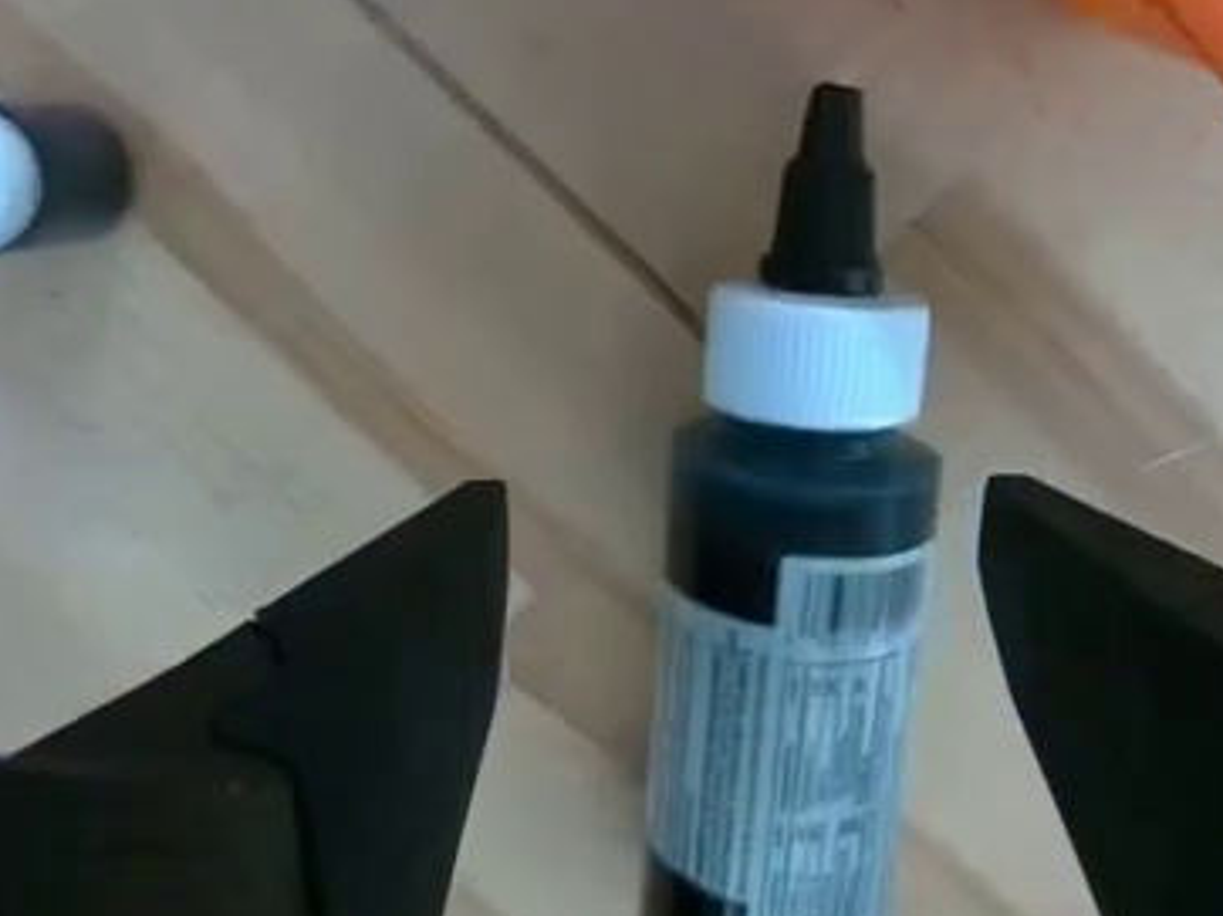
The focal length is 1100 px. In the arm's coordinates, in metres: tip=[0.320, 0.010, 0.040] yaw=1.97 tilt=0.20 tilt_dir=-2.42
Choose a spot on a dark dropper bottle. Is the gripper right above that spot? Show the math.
Dark dropper bottle: at (802, 474)
Where the gripper would land: (765, 488)
Error right in the image ≈ 0.004 m
Error up in the image ≈ 0.002 m
Image right, in the arm's axes = (cos(yaw), sin(yaw)) = (cos(1.97), sin(1.97)) = (-0.389, 0.921)
Image up, in the arm's axes = (-sin(yaw), cos(yaw)) = (-0.921, -0.389)
Move = error right · image right + error up · image up = 0.004 · (-0.389, 0.921) + 0.002 · (-0.921, -0.389) = (-0.003, 0.003) m
Goal = tip + move = (0.320, 0.010) + (-0.003, 0.003) = (0.317, 0.013) m
Length of the move = √((-0.003)² + 0.003²) = 0.004 m
Lined up (within 0.02 m)? 0.004 < 0.02, so yes
